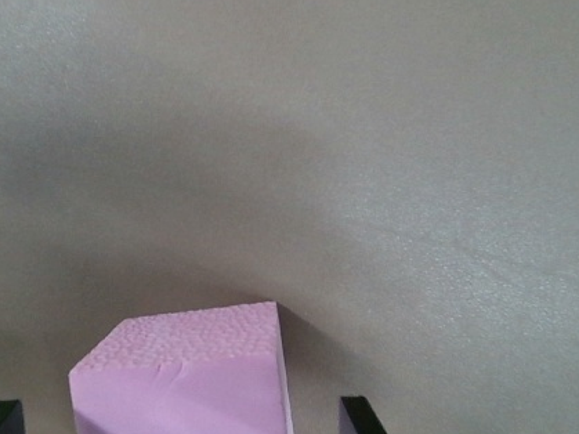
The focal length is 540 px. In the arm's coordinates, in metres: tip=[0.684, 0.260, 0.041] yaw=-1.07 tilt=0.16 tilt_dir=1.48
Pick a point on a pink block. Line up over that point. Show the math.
Pink block: at (190, 431)
Going straight down, the gripper lands at: (183, 405)
Gap right in the picture ≈ 0.006 m
Gap up in the picture ≈ 0.002 m
Picture right, in the arm's axes = (cos(yaw), sin(yaw)) = (cos(-1.07), sin(-1.07)) = (0.480, -0.877)
Picture up, in the arm's axes = (-sin(yaw), cos(yaw)) = (0.877, 0.480)
Move = gap right × picture right + gap up × picture up = 0.006 × (0.480, -0.877) + 0.002 × (0.877, 0.480) = (0.005, -0.004) m
Goal = tip + move = (0.684, 0.260) + (0.005, -0.004) = (0.689, 0.256) m
Length of the move = √(0.005² + (-0.004)²) = 0.006 m
Lined up to begin with (within 0.02 m)? 0.006 < 0.02, so yes
